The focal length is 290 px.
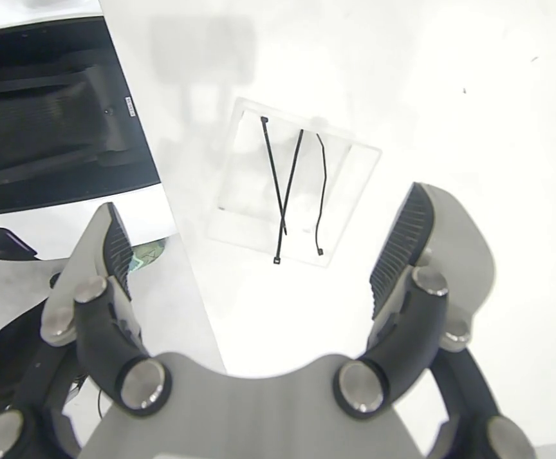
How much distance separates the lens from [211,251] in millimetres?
250

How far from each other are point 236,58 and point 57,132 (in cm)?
51.1

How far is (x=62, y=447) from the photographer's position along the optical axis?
6.6 cm

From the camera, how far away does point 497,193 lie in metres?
0.243

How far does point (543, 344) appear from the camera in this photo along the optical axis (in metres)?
0.332

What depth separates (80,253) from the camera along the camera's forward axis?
0.091 metres

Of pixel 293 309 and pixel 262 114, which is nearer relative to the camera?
pixel 262 114

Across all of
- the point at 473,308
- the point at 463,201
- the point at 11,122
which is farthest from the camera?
the point at 11,122

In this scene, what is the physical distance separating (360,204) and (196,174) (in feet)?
0.438

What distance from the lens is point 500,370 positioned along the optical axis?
349 millimetres

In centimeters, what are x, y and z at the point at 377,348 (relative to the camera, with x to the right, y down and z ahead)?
(2.2, 2.5, 7.1)

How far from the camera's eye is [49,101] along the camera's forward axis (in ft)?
1.526

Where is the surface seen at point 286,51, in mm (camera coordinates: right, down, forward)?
(6, -120, 176)

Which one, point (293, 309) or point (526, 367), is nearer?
point (293, 309)

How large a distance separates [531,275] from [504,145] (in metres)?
0.133

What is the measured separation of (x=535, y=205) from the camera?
0.820 feet

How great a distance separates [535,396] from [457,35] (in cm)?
39.5
